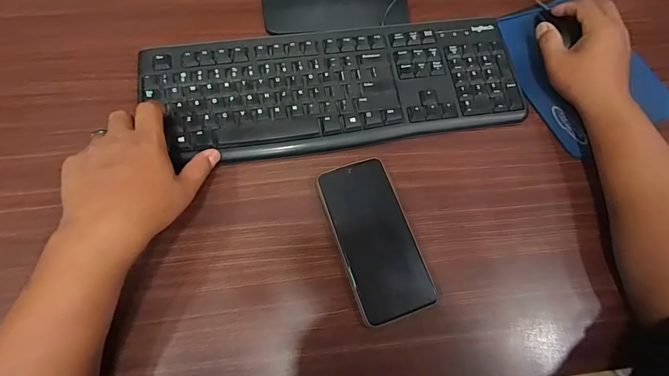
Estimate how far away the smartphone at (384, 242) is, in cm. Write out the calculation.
Opposite edges: (347, 164), (405, 316)
Physical size across the view: about 16.8 cm
Size in the image = sqrt((405 - 347)^2 + (316 - 164)^2) = 163 px
Focal length: about 360 px
Distance = focal length * physical size / size in the image = 360 * 16.8 / 163 = 37.1 cm
